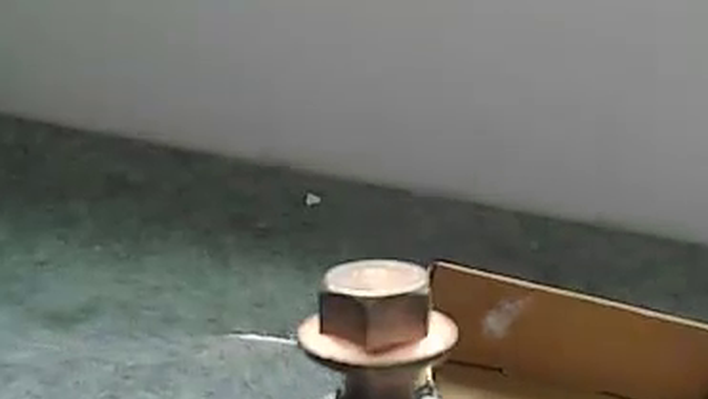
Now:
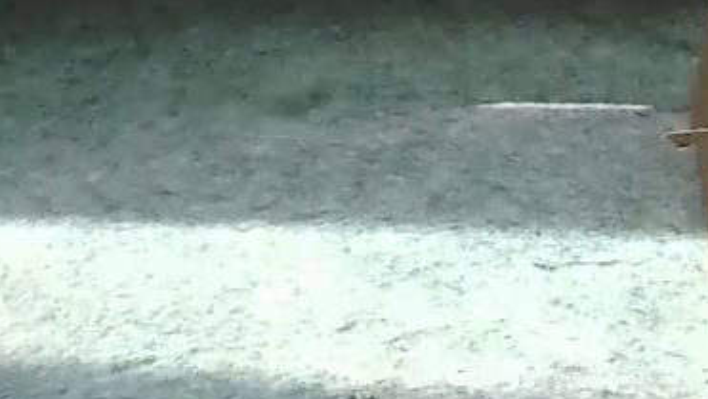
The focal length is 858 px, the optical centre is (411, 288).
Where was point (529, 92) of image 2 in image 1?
[274, 327]
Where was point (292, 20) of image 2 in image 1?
[75, 234]
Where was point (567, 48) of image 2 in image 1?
[312, 291]
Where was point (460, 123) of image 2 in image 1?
[211, 349]
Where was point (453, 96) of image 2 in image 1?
[209, 324]
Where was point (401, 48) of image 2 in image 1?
[171, 274]
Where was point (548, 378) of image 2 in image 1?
out of view
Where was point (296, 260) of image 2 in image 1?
out of view
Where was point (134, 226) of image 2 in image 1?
out of view
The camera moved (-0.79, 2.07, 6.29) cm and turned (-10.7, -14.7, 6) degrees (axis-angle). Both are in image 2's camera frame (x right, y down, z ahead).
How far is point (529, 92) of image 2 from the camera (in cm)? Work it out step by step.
Same point in image 1: (274, 327)
Lens distortion: small
With the camera's turn undone = (274, 327) rotated by (10.7, 14.7, -6) degrees = (492, 168)
Parallax in y = 168 - 92 = 76 px
Pixels from centre = 168 - 288 = -120 px
Depth = (focal length · move down - pixels from centre · move ahead) / parallax = (858 · 2.07 - (-120) · 6.29) / 76 = (1776.06 - (-754.8)) / 76 = 2530.86 / 76 = 33.3 cm
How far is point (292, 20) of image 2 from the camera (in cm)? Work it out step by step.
Same point in image 1: (75, 234)
Lens distortion: small
With the camera's turn undone = (75, 234) rotated by (10.7, 14.7, -6) degrees = (294, 101)
Parallax in y = 101 - 20 = 81 px
Pixels from centre = 101 - 288 = -187 px
Depth = (focal length · move down - pixels from centre · move ahead) / parallax = (858 · 2.07 - (-187) · 6.29) / 81 = (1776.06 - (-1176.23)) / 81 = 2952.29 / 81 = 36.4 cm
